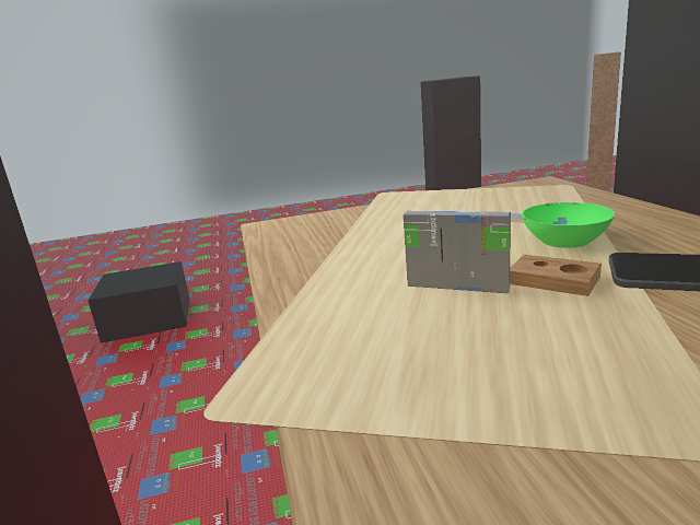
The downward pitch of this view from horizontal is 20°.
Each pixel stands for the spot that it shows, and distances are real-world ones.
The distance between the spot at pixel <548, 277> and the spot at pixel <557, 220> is 185mm.
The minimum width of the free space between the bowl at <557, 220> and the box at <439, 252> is 109mm.
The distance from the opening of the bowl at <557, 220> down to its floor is 29mm.
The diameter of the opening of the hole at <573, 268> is 25mm.
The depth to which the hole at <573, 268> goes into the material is 8mm.
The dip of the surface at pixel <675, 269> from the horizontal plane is 0°.
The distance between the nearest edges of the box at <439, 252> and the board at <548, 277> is 10mm.
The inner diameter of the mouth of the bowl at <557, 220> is 95mm.
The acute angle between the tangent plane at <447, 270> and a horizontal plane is 90°.
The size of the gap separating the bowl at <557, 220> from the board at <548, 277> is 51mm.
